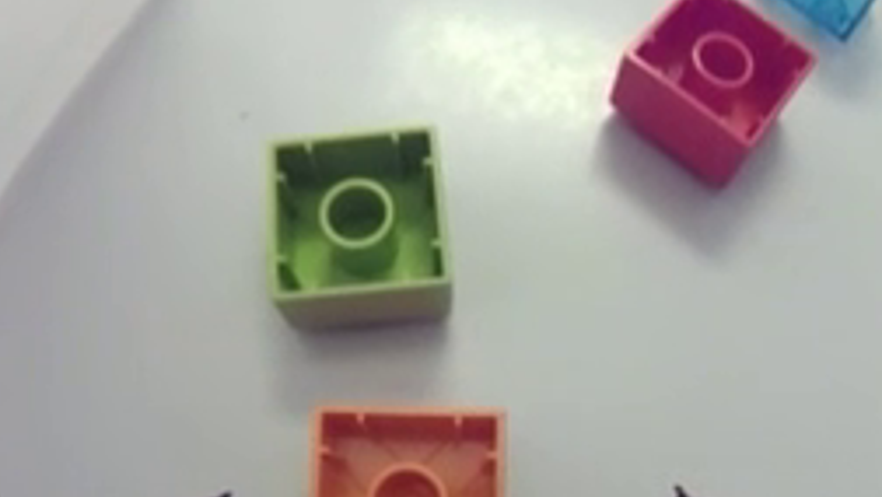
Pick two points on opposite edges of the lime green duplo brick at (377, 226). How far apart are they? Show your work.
True size ≈ 3.2 cm
Edge pixels: (273, 234), (444, 222)
Apparent size = √((444 − 273)² + (234 − 222)²) = 171 px
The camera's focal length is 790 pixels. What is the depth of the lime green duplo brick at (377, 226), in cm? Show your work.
Depth = focal length × true size ÷ apparent size = 790 × 3.2 ÷ 171 = 14.8 cm
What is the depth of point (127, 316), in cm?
15.7
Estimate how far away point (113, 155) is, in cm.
16.8
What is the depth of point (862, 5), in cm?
16.3
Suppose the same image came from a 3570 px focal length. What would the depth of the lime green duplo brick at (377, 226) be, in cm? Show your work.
Depth = focal length × true size ÷ apparent size = 3570 × 3.2 ÷ 171 = 66.8 cm
